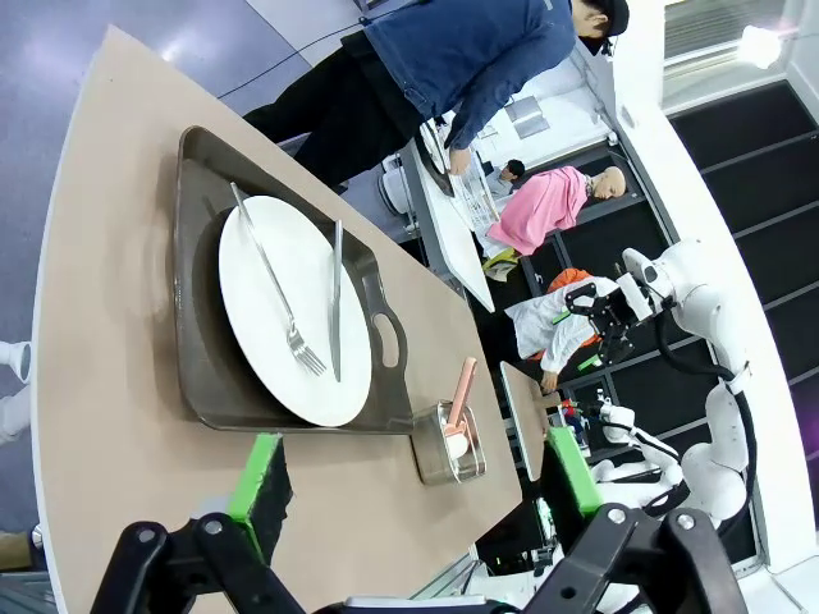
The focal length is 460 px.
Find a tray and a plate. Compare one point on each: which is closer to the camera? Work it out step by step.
Tray: at (223, 390), depth ≈ 35.0 cm
Plate: at (300, 252), depth ≈ 51.5 cm
Comparison: 35.0 < 51.5
Closer: tray
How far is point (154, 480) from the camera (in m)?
0.262
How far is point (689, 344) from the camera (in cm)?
384.2
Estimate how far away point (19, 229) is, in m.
0.886
